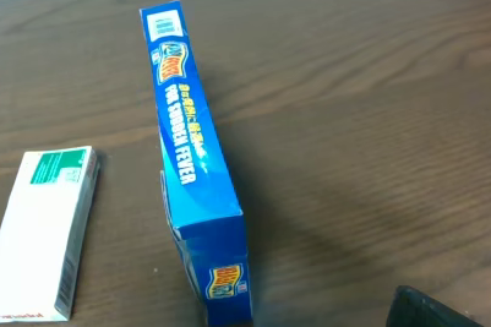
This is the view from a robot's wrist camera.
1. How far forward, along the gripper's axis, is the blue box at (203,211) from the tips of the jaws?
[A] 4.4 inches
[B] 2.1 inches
B
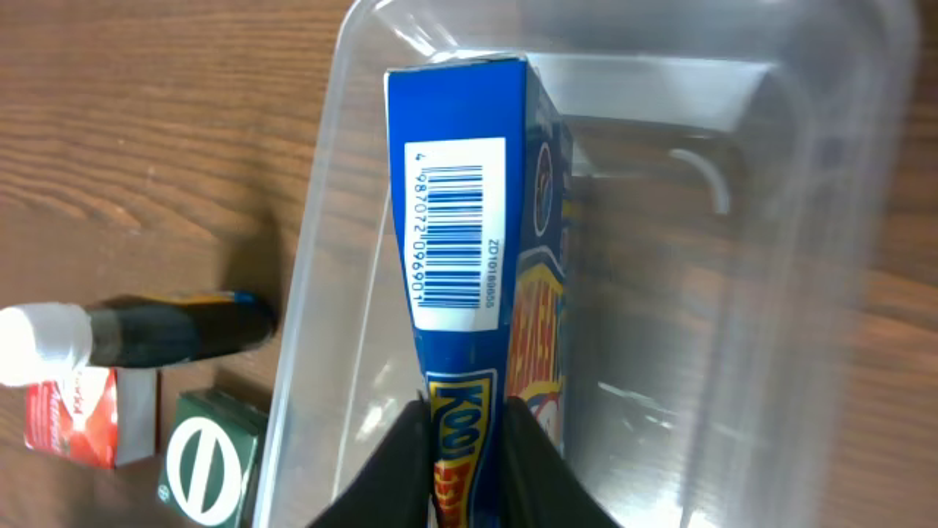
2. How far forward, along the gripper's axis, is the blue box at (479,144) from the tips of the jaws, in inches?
0.4 inches
